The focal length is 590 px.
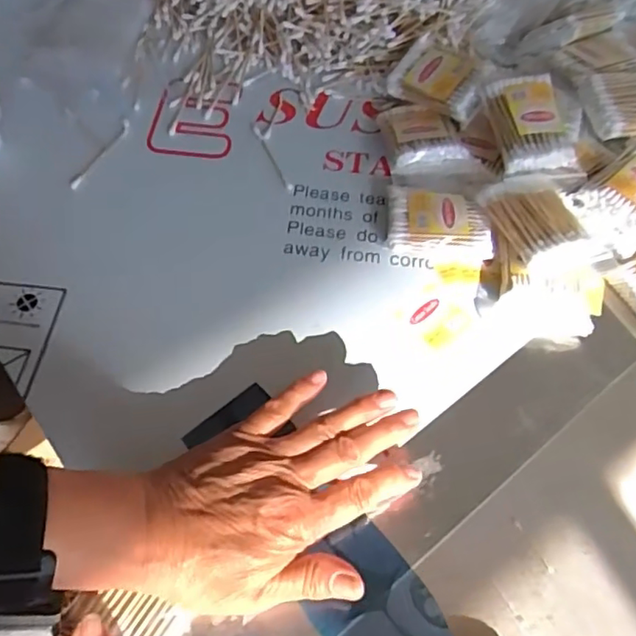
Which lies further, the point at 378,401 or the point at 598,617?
the point at 598,617

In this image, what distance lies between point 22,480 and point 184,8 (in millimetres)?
467

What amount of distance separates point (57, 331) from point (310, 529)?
221 millimetres

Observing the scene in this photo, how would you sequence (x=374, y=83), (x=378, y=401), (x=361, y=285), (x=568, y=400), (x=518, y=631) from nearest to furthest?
(x=378, y=401) → (x=568, y=400) → (x=361, y=285) → (x=374, y=83) → (x=518, y=631)

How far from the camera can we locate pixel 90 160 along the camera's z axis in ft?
1.567

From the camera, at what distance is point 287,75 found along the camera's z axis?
20.27 inches

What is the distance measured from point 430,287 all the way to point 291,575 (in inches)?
8.68

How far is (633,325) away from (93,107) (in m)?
0.462

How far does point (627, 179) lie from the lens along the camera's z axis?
0.432 m

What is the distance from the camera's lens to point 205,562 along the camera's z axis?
0.944 ft

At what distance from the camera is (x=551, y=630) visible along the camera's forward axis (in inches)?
28.99

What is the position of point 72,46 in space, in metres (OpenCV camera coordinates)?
(-0.220, -0.243, 0.529)

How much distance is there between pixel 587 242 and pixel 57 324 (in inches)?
14.51

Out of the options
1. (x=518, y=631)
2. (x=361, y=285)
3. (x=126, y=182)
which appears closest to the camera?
(x=361, y=285)

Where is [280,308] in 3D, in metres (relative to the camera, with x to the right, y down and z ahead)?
(-0.027, -0.007, 0.413)

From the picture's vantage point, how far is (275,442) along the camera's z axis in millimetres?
330

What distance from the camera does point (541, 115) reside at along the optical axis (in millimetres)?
442

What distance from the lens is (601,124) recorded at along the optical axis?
0.458m

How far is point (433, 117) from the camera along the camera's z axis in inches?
18.67

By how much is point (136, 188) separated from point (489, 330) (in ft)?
0.959

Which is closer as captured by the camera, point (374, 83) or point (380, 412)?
point (380, 412)

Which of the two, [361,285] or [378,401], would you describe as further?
[361,285]

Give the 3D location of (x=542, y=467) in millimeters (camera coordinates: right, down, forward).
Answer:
(303, 201, 795)
